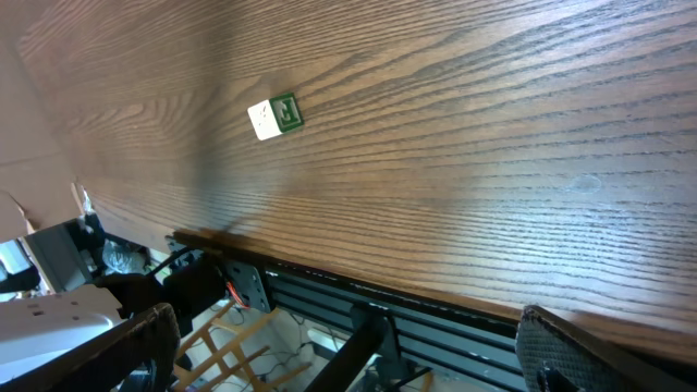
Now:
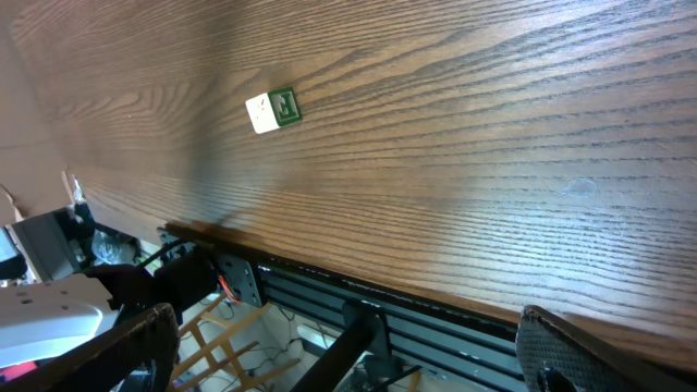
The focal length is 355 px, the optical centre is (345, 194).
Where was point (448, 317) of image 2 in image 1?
[456, 318]
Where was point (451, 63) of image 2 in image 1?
[450, 64]
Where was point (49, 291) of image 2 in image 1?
[60, 302]
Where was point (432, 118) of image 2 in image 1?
[433, 119]
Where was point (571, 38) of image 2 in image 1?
[569, 35]
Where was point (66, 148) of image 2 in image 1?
[75, 160]
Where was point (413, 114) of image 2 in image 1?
[414, 116]
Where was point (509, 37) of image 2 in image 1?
[506, 36]
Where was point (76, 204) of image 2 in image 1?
[86, 214]
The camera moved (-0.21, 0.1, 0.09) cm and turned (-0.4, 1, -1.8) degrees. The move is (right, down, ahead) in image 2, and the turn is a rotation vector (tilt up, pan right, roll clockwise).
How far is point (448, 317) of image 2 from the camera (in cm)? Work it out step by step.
In image 1: (456, 318)
Lens distortion: small
Corrected for the turn = (456, 318) rotated by (0.4, -1, 1.8) degrees = (445, 318)
Disparity in x = 445 − 448 = -3 px, too small to triangulate
Estimated depth ≈ 27.8 cm
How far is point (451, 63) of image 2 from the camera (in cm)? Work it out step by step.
In image 1: (450, 64)
Lens distortion: small
Corrected for the turn = (450, 64) rotated by (0.4, -1, 1.8) degrees = (448, 65)
Disparity in x = 448 − 451 = -3 px, too small to triangulate
Estimated depth ≈ 21.7 cm
